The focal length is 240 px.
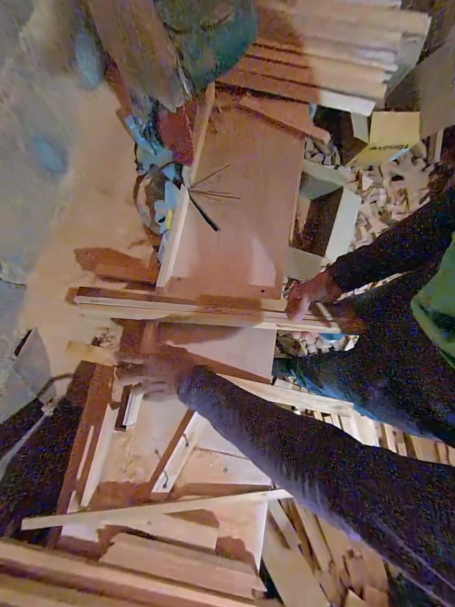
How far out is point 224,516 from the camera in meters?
0.47

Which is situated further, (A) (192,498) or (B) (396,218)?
(B) (396,218)

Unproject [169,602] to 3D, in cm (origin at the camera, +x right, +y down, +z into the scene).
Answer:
(-10.3, 52.6, 42.6)

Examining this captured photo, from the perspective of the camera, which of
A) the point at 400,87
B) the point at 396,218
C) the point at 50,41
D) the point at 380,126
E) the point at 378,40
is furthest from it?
the point at 396,218

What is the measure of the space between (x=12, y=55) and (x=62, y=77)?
0.263 ft

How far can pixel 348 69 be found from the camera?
70.1cm

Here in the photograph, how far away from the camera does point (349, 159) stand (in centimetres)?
145.6

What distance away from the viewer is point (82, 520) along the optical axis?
0.46 metres

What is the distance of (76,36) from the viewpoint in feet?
1.47

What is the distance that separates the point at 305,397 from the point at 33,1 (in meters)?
0.84

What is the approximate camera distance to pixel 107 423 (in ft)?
1.72

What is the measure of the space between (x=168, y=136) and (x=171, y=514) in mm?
820

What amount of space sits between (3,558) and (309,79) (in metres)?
1.30

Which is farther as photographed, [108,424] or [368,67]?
[368,67]

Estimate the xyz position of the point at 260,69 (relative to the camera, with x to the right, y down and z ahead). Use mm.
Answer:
(91, -647, 670)

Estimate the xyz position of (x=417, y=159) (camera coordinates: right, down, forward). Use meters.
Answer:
(1.239, -0.936, 1.576)

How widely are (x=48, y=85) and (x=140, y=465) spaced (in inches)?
32.34

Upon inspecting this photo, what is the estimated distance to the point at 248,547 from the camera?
455 mm

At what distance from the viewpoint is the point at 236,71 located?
2.067 ft

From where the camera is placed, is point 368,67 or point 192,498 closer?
point 192,498

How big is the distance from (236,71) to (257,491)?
3.243 ft

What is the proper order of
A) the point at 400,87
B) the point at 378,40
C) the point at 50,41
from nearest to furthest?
the point at 50,41 < the point at 378,40 < the point at 400,87

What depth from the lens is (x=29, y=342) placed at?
649mm
